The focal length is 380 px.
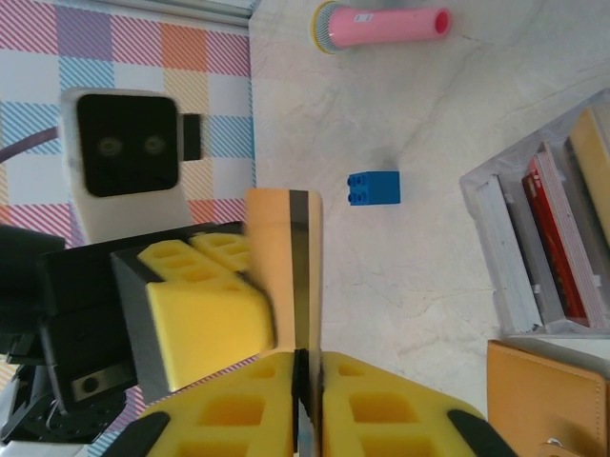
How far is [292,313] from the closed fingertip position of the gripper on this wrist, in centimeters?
1.5

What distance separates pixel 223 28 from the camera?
2.558 ft

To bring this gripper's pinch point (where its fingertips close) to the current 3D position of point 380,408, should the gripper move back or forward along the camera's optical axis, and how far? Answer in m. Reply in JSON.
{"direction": "back", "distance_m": 0.021}

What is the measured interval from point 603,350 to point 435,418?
0.22 m

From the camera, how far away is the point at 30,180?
641mm

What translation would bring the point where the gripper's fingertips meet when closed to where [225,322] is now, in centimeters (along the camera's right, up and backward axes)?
(-2.4, 0.8, -1.8)

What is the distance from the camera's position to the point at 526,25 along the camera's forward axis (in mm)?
244

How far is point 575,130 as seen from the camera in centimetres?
16.5

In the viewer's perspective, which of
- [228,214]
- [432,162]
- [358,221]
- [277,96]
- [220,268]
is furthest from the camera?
[228,214]

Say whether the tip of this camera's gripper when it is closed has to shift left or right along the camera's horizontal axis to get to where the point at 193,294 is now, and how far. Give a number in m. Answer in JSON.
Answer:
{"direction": "left", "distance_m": 0.033}

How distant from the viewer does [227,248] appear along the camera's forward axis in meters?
0.14

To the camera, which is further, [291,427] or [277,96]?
[277,96]

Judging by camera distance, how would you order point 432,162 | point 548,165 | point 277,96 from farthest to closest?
1. point 277,96
2. point 432,162
3. point 548,165

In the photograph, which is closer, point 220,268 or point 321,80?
point 220,268

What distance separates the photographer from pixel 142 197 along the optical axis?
0.550ft

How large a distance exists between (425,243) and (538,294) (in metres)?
0.15

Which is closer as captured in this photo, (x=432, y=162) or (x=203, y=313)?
(x=203, y=313)

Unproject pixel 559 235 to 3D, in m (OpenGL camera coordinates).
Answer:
(0.124, -0.003, -0.178)

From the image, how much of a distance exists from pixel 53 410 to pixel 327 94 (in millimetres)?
424

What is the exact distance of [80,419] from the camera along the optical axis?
0.24 metres

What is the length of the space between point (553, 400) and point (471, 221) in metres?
0.13

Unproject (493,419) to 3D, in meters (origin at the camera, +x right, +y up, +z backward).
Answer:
(0.141, -0.139, -0.272)

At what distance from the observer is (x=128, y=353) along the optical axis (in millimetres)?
162

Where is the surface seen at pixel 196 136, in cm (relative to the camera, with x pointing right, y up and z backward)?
(-5.0, 4.5, -17.9)

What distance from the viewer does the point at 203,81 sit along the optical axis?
2.512 ft

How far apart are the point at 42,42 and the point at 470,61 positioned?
2.339 feet

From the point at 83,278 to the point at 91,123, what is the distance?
62mm
